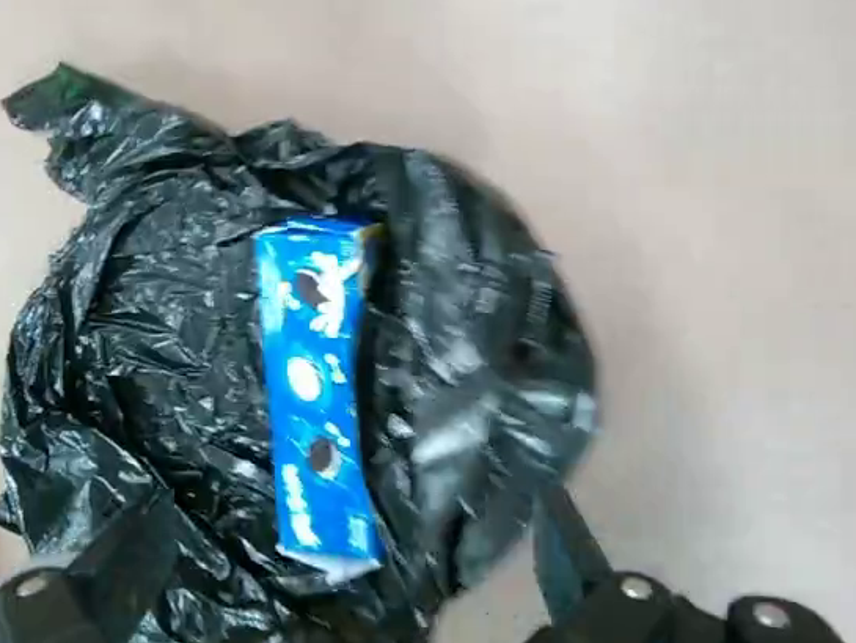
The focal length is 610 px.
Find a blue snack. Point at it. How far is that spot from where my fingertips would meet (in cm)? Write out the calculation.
Where the fingertips would meet: pixel (358, 494), depth ≈ 15.6 cm
Blue snack: pixel (318, 414), depth ≈ 30.4 cm
Forward = object depth - fingertip depth = 30.4 - 15.6 = 14.8 cm
Right of the fingertips ≈ -2.8 cm
Down from the fingertips ≈ 0.8 cm
Total distance = √(forward² + right² + down²) = √(14.8² + (-2.8)² + 0.8²) = 15.1 cm
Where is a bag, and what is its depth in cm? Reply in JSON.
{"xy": [167, 382], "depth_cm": 39.6}
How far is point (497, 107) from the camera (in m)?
0.312
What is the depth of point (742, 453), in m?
0.311
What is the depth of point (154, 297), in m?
0.390
